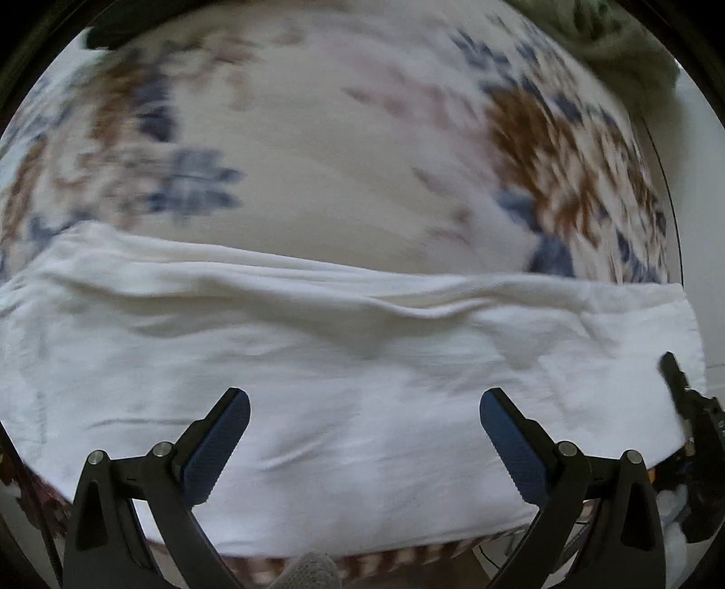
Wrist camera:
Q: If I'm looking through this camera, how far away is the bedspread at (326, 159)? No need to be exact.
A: 143 millimeters
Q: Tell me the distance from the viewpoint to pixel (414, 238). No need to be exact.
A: 151 millimeters
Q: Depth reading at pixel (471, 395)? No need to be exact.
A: 159 millimeters
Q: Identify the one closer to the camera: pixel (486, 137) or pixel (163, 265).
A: Pixel (163, 265)
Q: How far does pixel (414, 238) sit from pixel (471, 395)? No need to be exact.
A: 103 millimeters
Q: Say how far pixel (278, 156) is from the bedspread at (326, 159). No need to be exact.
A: 29 millimeters
